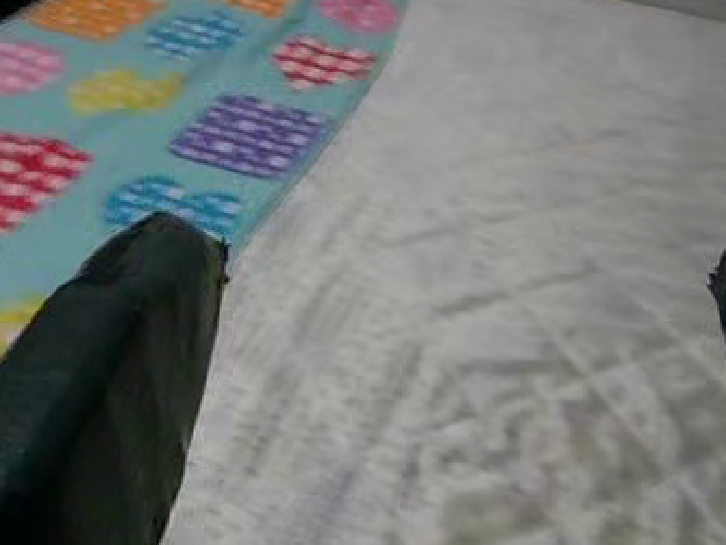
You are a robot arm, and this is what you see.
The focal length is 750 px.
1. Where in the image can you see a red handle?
no red handle in view
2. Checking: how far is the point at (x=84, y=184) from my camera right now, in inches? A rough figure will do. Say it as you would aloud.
twenty-eight inches
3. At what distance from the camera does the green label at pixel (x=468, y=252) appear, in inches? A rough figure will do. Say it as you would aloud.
can't see any green label
